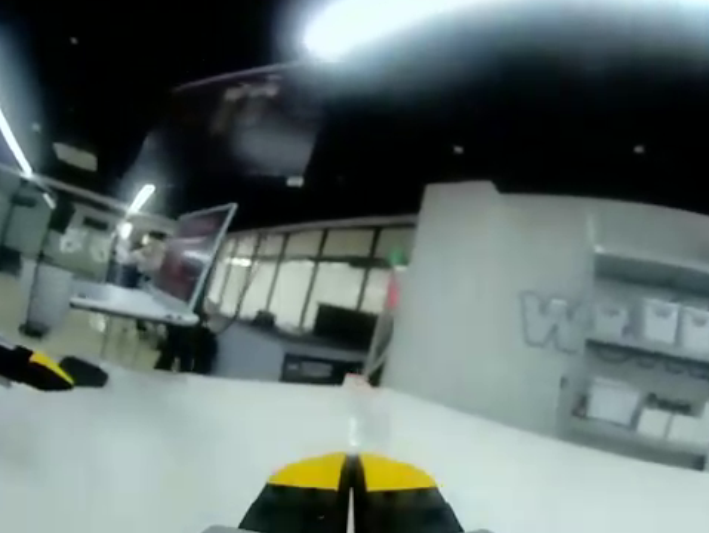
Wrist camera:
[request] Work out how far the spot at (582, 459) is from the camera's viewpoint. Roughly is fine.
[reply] The spot at (582, 459) sits about 21 inches away.
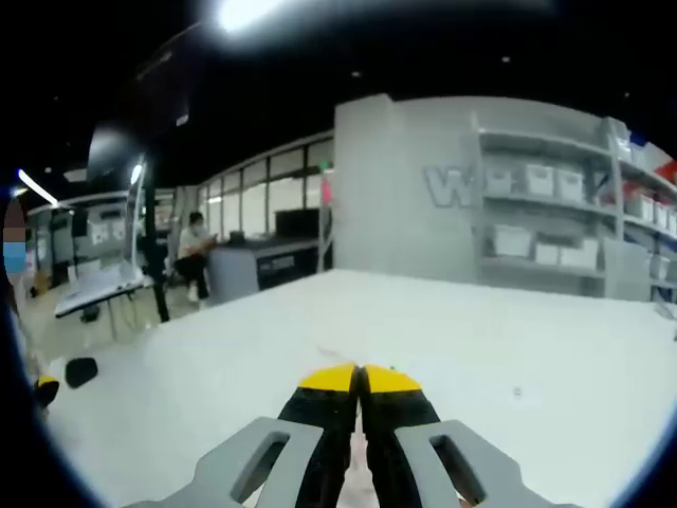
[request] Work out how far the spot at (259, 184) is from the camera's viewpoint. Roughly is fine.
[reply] The spot at (259, 184) sits about 159 inches away.
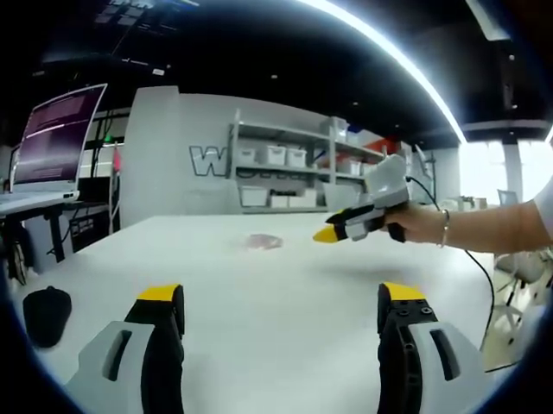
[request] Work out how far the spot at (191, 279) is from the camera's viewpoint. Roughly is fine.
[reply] The spot at (191, 279) sits about 10 inches away.
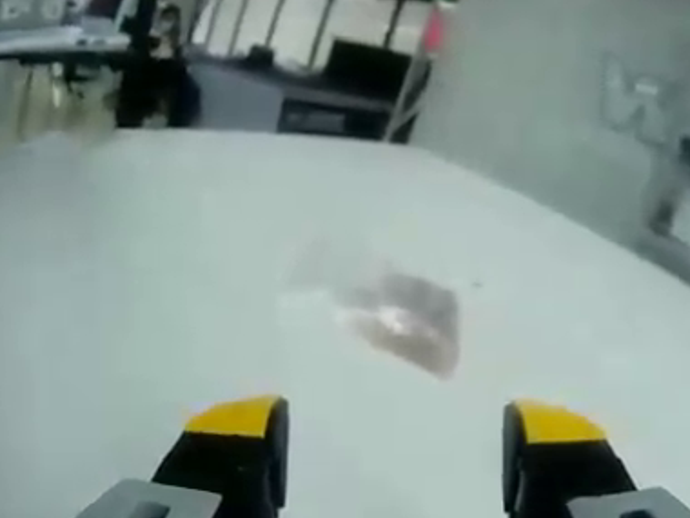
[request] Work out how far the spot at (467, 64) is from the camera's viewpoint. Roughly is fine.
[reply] The spot at (467, 64) sits about 95 inches away.
